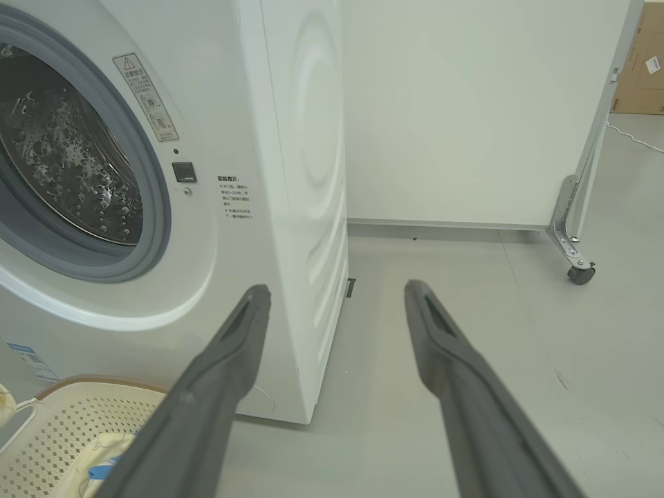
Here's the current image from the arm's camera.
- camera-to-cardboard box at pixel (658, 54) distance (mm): 2027
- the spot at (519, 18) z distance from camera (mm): 710
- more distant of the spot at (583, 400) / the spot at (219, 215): spot at (583, 400)
